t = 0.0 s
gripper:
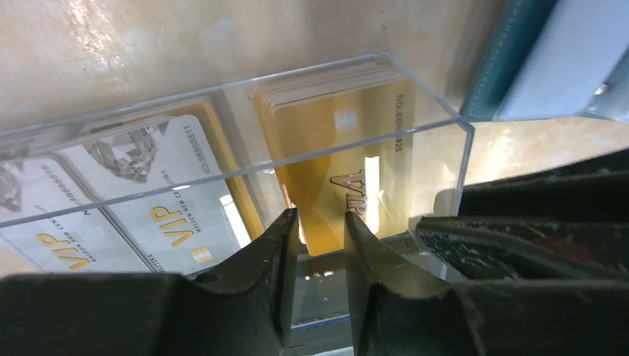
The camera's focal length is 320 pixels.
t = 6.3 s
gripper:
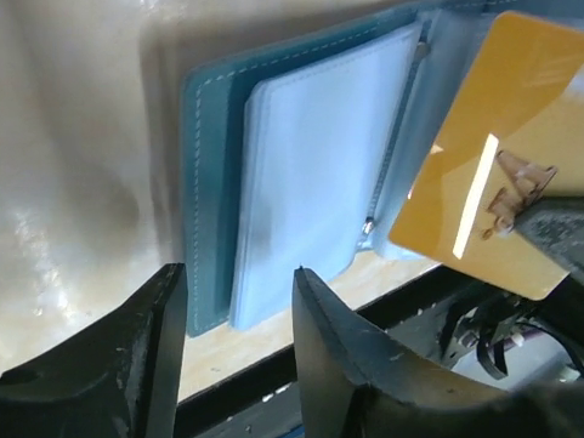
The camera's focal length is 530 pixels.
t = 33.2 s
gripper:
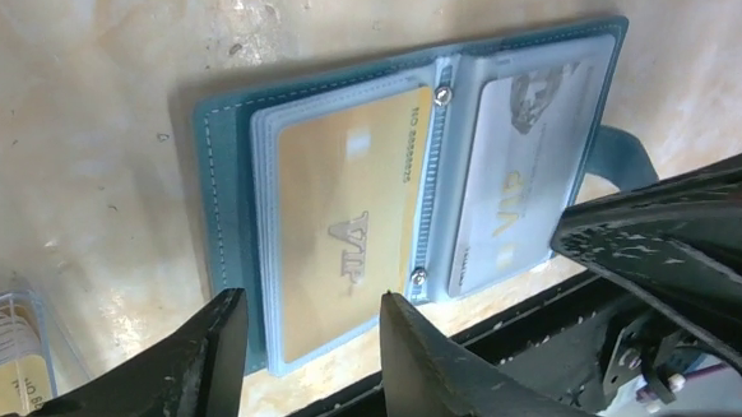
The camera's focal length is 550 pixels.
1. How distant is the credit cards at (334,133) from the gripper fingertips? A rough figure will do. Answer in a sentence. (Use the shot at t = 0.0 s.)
Measured from the fingertips, the credit cards at (334,133) are 0.04 metres away.
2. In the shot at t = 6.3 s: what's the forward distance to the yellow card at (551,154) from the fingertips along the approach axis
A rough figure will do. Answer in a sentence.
Moving straight along its axis, the tool tip reaches the level of the yellow card at (551,154) after 0.02 metres.
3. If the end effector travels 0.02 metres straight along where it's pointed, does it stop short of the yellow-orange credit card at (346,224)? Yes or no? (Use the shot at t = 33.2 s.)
Yes.
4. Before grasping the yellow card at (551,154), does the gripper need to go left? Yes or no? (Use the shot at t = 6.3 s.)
No.
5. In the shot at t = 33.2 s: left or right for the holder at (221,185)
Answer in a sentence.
With the gripper as reference, the holder at (221,185) sits to the left.
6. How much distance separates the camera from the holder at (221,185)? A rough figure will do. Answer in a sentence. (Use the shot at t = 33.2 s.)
Along the camera's viewing axis, the holder at (221,185) is 0.15 metres out.
